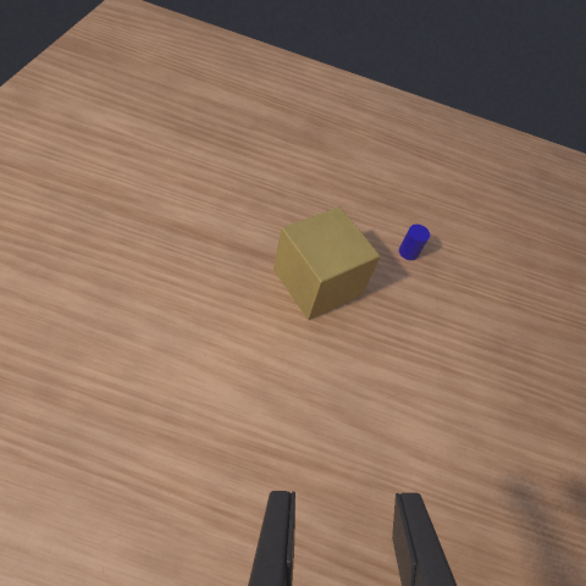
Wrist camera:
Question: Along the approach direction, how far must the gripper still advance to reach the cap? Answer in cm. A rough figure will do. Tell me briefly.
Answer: It's 36 cm.

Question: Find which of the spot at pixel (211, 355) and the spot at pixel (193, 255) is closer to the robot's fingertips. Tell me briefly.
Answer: I'd say the spot at pixel (211, 355).

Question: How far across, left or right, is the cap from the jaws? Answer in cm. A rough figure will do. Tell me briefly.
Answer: Roughly 9 cm to the right.

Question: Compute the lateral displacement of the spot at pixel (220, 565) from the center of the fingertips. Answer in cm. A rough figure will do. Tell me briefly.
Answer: Looks like 7 cm to the left.

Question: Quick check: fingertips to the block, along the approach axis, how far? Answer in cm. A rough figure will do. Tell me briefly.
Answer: About 28 cm along the axis.

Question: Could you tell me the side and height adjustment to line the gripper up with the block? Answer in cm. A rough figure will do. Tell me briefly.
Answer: Translate 0 cm to the left and 1 cm up.

